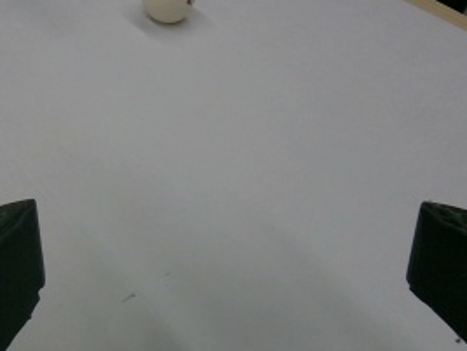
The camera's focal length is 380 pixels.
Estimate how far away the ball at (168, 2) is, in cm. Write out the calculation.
True size: about 3.6 cm
Opposite edges: (142, 2), (192, 2)
Apparent size = 192 - 142 = 50 px
Distance from the camera = focal length * true size / apparent size = 380 * 3.6 / 50 = 27.4 cm
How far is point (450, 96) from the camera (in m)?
0.28
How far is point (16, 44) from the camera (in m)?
0.25
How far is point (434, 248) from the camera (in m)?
0.08
